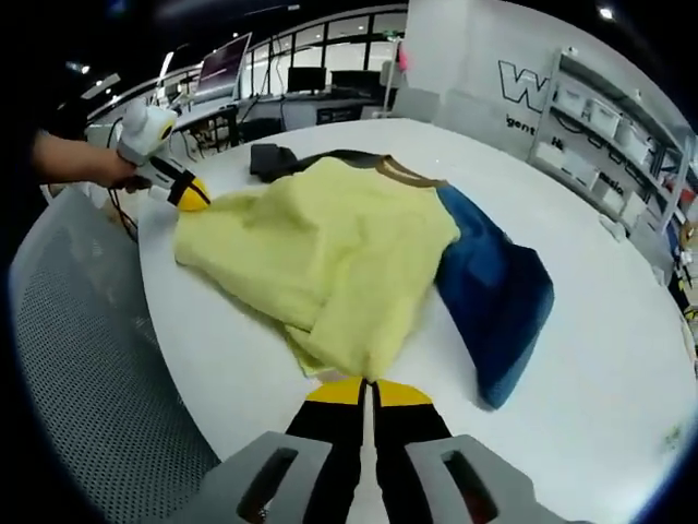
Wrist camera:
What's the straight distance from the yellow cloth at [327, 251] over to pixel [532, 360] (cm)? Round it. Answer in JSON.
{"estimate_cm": 21}
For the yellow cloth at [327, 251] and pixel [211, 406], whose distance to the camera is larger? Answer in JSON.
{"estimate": "yellow cloth at [327, 251]"}
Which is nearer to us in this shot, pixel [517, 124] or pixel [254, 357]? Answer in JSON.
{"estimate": "pixel [254, 357]"}
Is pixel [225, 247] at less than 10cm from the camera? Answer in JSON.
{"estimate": false}
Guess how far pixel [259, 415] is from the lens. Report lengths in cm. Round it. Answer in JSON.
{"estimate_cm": 12}
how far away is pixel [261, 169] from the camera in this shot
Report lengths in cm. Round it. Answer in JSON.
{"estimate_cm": 32}
